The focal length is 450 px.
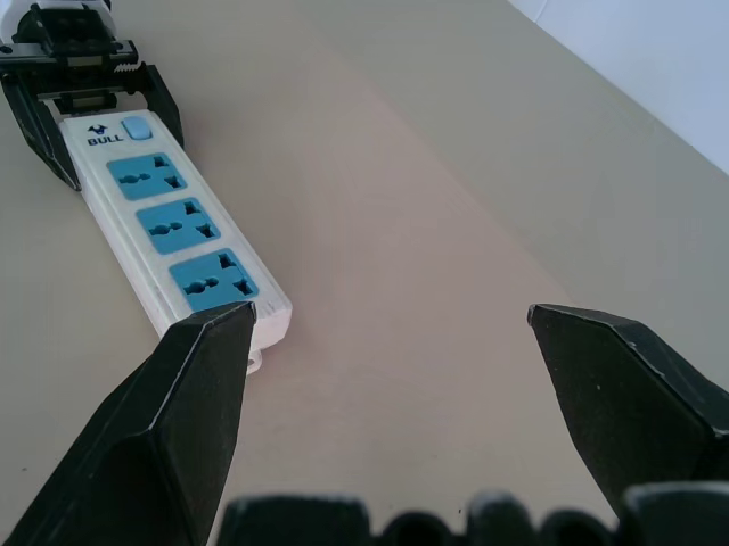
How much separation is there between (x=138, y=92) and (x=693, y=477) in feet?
1.245

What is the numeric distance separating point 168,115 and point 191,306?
0.509 ft

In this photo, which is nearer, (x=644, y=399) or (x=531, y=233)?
(x=644, y=399)

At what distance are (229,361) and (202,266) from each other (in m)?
0.155

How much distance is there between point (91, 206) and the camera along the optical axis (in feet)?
0.850

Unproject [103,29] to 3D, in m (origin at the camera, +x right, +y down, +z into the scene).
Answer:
(-0.160, -0.153, 0.279)

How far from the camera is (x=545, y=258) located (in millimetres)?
379

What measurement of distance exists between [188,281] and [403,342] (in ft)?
0.452

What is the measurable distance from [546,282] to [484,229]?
0.066 m

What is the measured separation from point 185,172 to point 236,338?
0.669 ft

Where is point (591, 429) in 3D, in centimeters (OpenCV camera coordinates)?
(4.1, 2.8, 7.8)

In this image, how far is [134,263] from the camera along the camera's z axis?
22.4cm

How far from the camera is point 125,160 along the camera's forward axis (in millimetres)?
256

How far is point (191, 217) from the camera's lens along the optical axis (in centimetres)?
24.5

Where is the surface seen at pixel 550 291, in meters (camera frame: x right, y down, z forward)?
(0.152, 0.016, 0.355)

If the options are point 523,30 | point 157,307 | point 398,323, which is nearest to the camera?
point 157,307

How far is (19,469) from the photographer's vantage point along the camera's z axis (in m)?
0.191

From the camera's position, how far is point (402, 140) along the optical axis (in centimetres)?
41.8

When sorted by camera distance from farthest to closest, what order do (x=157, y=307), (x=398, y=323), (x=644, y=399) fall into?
1. (x=398, y=323)
2. (x=157, y=307)
3. (x=644, y=399)

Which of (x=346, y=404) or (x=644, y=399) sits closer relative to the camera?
(x=644, y=399)

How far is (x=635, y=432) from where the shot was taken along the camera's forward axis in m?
0.068

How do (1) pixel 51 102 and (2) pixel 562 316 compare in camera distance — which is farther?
(1) pixel 51 102

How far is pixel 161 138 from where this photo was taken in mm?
277
